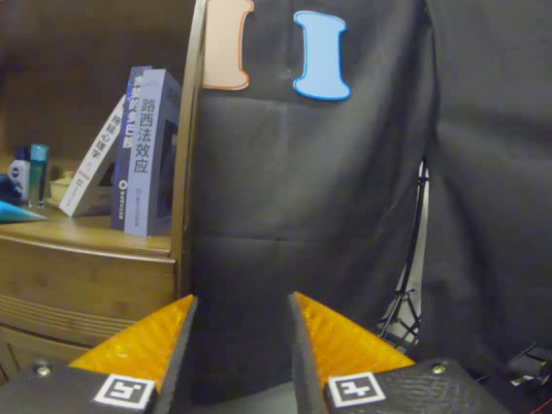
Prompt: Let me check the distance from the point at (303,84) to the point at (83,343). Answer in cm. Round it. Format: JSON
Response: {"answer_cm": 80}

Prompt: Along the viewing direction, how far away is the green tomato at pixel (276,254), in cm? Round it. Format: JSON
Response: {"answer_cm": null}

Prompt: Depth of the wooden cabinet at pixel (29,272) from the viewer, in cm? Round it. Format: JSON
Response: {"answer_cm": 28}

